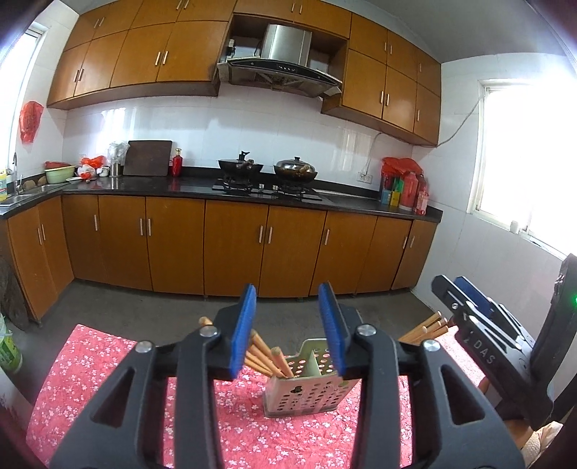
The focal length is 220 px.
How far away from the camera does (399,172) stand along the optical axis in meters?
1.83

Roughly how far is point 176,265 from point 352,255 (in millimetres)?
1238

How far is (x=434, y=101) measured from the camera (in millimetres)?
1517

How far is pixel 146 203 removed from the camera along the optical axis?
1127 millimetres

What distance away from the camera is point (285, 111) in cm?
166.1

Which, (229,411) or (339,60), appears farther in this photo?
(339,60)

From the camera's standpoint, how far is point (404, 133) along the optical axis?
166.8cm

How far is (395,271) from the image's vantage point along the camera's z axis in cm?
177.3

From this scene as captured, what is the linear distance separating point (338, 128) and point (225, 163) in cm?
109.2

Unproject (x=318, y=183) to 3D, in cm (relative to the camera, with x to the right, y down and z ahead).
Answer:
(27.7, -46.4, 193.7)

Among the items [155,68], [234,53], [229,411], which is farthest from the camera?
[234,53]

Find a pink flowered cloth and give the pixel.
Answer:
[108, 361]

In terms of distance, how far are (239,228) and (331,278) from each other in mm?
786

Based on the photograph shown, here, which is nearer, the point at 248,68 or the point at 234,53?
the point at 248,68

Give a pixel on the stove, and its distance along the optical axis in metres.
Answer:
(267,188), 1.490 metres

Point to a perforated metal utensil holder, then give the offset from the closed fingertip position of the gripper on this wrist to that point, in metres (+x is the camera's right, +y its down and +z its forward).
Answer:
[307, 390], offset (0.026, 0.172, 0.114)

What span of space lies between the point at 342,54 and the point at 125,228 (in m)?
2.04

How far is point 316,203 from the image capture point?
1395 mm

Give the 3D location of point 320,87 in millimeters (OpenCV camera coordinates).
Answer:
(246, -1111, 1384)

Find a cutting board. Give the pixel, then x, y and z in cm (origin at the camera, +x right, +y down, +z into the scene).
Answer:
(148,158), at (-112.6, -62.6, 145.9)

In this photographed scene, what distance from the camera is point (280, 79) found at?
1326mm
